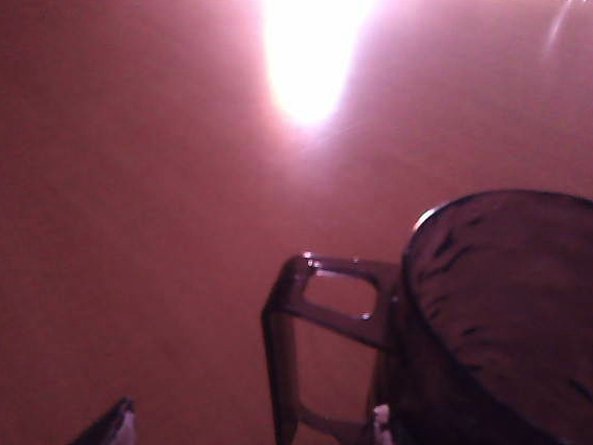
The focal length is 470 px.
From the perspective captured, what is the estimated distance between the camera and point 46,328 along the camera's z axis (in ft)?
0.64

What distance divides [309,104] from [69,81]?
0.20 meters

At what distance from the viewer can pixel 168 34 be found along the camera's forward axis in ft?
1.68

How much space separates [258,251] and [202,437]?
99 millimetres

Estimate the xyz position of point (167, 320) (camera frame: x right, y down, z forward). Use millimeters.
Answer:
(-55, 42, 203)

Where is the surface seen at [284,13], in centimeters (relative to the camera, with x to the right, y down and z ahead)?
(-1.5, -26.6, 61.0)

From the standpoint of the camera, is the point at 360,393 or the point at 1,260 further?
the point at 1,260

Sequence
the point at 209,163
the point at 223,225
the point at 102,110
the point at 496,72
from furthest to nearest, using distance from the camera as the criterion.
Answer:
the point at 496,72
the point at 102,110
the point at 209,163
the point at 223,225

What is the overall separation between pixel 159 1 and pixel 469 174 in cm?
47.8

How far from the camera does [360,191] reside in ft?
0.97

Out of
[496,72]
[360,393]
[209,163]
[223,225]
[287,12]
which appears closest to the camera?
[360,393]

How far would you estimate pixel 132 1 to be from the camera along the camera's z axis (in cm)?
60.1

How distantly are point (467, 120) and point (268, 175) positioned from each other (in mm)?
188

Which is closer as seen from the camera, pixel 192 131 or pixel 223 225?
pixel 223 225

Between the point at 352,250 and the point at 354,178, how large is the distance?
0.07 metres

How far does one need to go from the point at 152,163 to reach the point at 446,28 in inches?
18.25

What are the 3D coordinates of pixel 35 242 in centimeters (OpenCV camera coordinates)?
(-12.9, 1.0, 23.6)

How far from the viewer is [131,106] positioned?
0.37 m

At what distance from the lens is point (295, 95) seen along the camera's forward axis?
0.41m

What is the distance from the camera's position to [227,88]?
0.41m

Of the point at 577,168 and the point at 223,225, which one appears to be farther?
the point at 577,168

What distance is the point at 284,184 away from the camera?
0.967 feet

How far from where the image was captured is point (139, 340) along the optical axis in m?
0.19
